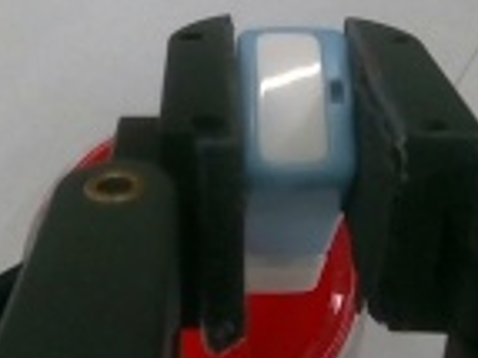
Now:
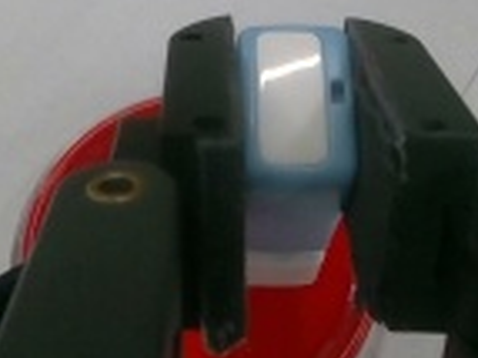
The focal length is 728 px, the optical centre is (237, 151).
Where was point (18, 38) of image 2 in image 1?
[23, 60]
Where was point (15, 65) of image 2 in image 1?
[20, 86]
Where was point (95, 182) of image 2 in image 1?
on the gripper
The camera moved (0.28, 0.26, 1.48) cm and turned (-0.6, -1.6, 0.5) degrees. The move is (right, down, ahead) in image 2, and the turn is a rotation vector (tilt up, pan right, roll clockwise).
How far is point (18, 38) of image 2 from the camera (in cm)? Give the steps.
Match in image 1: (23, 60)
Lens distortion: small
Without the rotation = (23, 60) rotated by (0.6, 1.6, -0.5) degrees = (44, 55)
Shift in x = 44 − 18 = 26 px
Pixels from centre = 44 − 237 = -193 px
Depth = (focal length × move right − pixels from centre × move ahead) / shift = (728 × 0.28 − (-193) × 1.48) / 26 = (203.84 − (-285.64)) / 26 = 489.48 / 26 = 18.8 cm
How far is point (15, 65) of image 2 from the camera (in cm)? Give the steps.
Match in image 1: (20, 86)
Lens distortion: small
Without the rotation = (20, 86) rotated by (0.6, 1.6, -0.5) degrees = (41, 81)
Shift in x = 41 − 15 = 26 px
Pixels from centre = 41 − 237 = -196 px
Depth = (focal length × move right − pixels from centre × move ahead) / shift = (728 × 0.28 − (-196) × 1.48) / 26 = (203.84 − (-290.08)) / 26 = 493.92 / 26 = 19.0 cm
